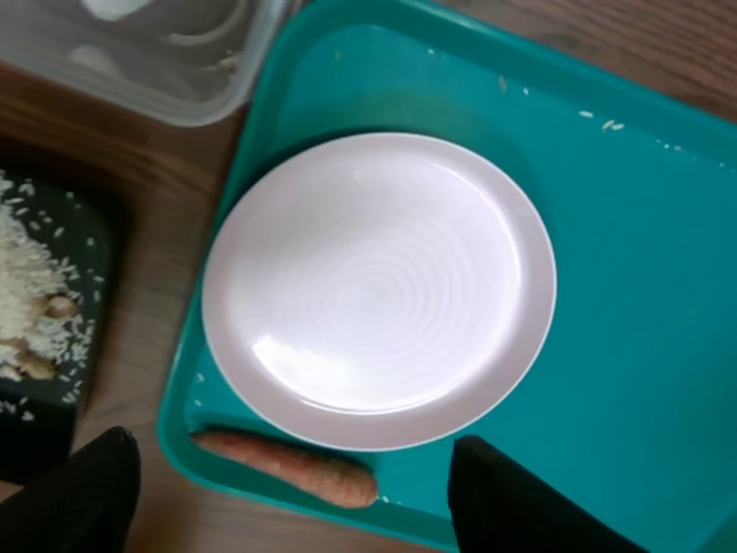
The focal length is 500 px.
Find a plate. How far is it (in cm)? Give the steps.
Location: (381, 278)
Edges: (203, 292), (555, 292)
Apparent size = 555 − 203 = 352 px
True size ≈ 18.4 cm
Distance from the camera = focal length × true size ÷ apparent size = 500 × 18.4 ÷ 352 = 26.1 cm
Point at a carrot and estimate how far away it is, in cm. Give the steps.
Location: (327, 476)
Edges: (194, 434), (376, 494)
Apparent size = √((376 − 194)² + (494 − 434)²) = 192 px
True size ≈ 12.2 cm
Distance from the camera = focal length × true size ÷ apparent size = 500 × 12.2 ÷ 192 = 31.8 cm
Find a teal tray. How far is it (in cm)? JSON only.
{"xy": [641, 420], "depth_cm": 31.6}
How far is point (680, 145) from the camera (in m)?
0.249
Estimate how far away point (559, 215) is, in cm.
26.5
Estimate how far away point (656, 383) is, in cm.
30.5
